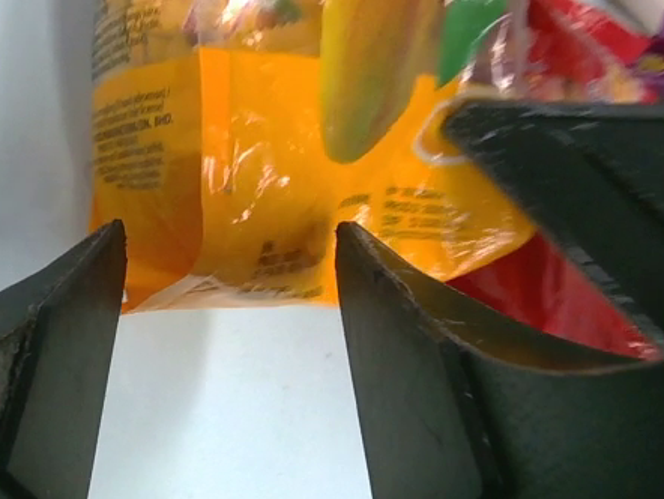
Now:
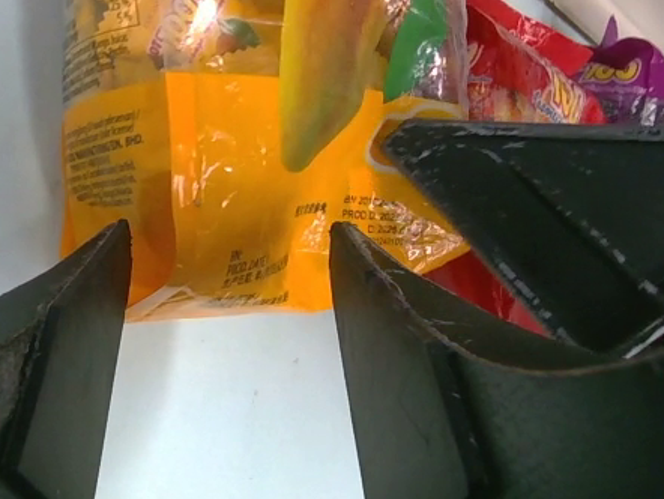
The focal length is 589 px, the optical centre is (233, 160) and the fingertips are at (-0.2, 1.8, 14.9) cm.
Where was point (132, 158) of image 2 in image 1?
[161, 139]
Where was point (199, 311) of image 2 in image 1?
[229, 302]
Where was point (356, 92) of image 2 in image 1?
[406, 76]
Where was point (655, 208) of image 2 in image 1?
out of view
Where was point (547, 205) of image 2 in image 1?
[621, 187]
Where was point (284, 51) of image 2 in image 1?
[326, 30]
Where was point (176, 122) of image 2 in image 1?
[208, 102]
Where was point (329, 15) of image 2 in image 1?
out of view
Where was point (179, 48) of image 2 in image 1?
[216, 25]
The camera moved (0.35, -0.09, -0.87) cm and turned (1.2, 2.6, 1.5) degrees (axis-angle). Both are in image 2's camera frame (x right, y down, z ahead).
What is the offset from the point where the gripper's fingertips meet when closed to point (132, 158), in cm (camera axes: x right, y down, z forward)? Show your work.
In image 1: (161, 139)
Lens distortion: small
With the camera's turn undone = (161, 139) rotated by (-1.2, -2.6, -1.5) degrees = (133, 154)
Shift in y = 154 - 158 = -4 px, too small to triangulate
Estimated depth ~ 13.4 cm
Right of the camera = (x - centre x) * depth / focal length = (132 - 233) * 13.4 / 589 = -2.3 cm
Down from the camera = (y - centre y) * depth / focal length = (158 - 160) * 13.4 / 589 = 0.0 cm
Offset = (right, down, depth) - fingertips = (-2.3, 0.0, 13.4) - (-0.2, 1.8, 14.9) = (-2.1, -1.8, -1.5) cm
Between the fingers? no
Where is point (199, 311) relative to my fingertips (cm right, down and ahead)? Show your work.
In image 1: (229, 302)
Lens distortion: small
With the camera's turn undone = (229, 302) rotated by (-1.2, -2.6, -1.5) degrees = (206, 316)
Shift in x = 206 - 199 = 7 px, too small to triangulate
Estimated depth ~ 14.7 cm
Right of the camera = (x - centre x) * depth / focal length = (199 - 233) * 14.7 / 589 = -0.8 cm
Down from the camera = (y - centre y) * depth / focal length = (311 - 160) * 14.7 / 589 = 3.8 cm
Offset = (right, down, depth) - fingertips = (-0.8, 3.8, 14.7) - (-0.2, 1.8, 14.9) = (-0.6, 2.0, -0.2) cm
Between the fingers? maybe
